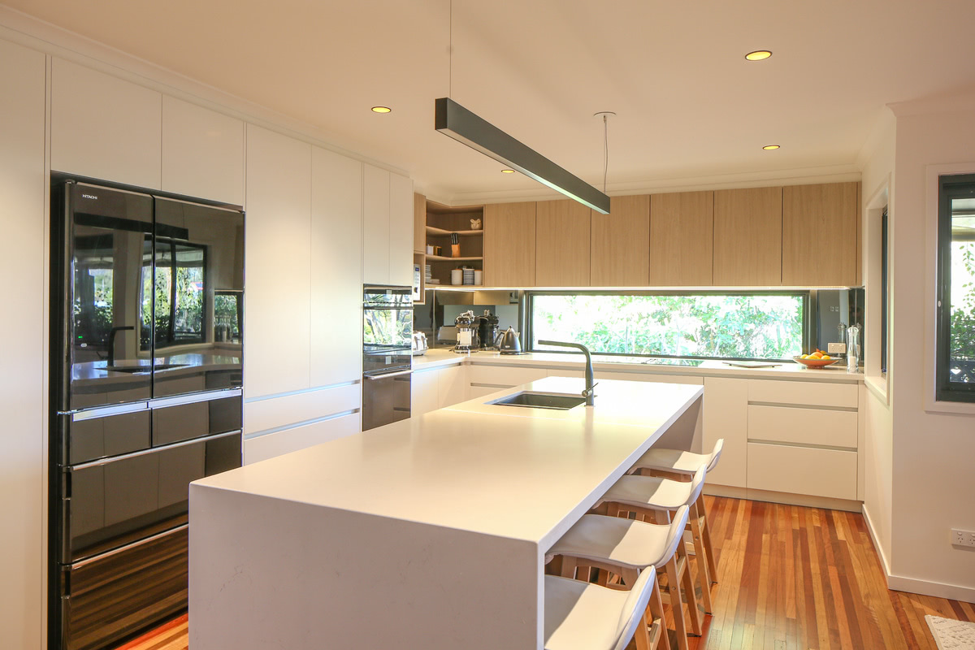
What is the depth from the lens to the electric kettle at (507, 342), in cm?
565.2
